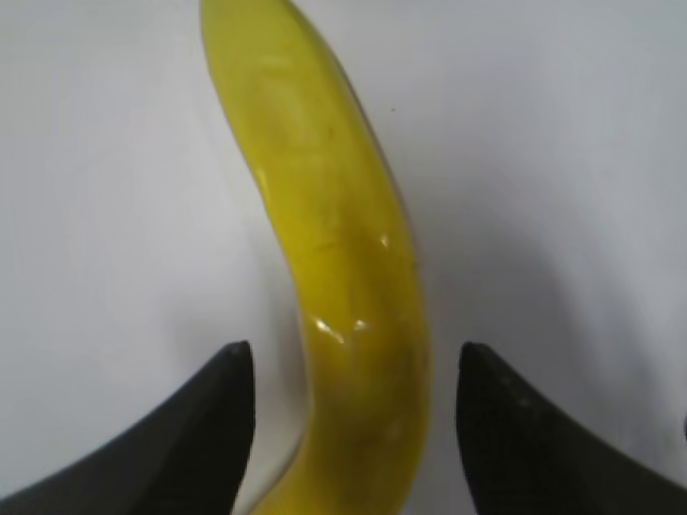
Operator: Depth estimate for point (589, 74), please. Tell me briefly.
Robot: Its depth is about 0.140 m.
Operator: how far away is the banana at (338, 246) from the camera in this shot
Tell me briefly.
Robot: Its depth is about 0.128 m.
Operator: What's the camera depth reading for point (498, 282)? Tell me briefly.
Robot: Close to 0.148 m.
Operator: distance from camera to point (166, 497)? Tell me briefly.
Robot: 0.068 m.
